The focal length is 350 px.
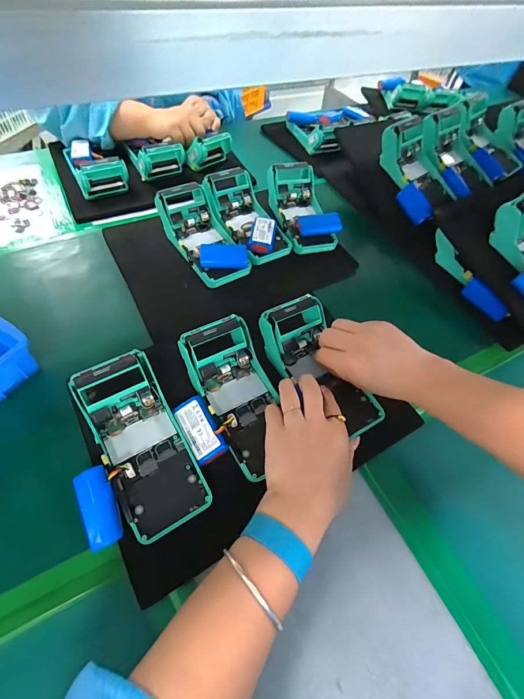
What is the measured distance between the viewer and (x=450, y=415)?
32.8 cm

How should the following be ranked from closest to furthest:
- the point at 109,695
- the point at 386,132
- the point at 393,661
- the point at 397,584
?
the point at 109,695 < the point at 393,661 < the point at 397,584 < the point at 386,132

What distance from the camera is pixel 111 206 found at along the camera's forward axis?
62.2cm

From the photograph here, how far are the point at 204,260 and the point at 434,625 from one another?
48.1 cm

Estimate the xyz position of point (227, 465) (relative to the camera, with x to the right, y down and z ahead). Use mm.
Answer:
(-35, 118, 352)

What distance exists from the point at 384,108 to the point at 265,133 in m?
0.36

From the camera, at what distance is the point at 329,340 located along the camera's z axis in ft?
1.27

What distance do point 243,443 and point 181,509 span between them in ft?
0.28

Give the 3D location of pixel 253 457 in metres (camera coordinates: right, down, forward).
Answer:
(-0.008, 0.110, 0.351)

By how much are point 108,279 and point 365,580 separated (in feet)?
1.62

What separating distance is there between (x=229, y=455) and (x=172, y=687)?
0.590 feet

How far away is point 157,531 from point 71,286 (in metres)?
0.36

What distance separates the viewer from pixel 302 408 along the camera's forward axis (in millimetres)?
343

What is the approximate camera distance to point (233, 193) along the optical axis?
1.849ft

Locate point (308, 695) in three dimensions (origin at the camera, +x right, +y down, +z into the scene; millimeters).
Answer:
(38, 282, 283)

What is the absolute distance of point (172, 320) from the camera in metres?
0.47

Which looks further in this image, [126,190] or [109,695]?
[126,190]

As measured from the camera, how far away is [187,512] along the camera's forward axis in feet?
1.04

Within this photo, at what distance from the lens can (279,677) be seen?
287mm

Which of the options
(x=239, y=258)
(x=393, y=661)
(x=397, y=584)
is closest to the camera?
(x=393, y=661)

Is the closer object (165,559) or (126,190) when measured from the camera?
(165,559)

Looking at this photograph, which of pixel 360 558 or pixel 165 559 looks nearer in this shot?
pixel 165 559

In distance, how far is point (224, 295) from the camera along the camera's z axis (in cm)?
49.8
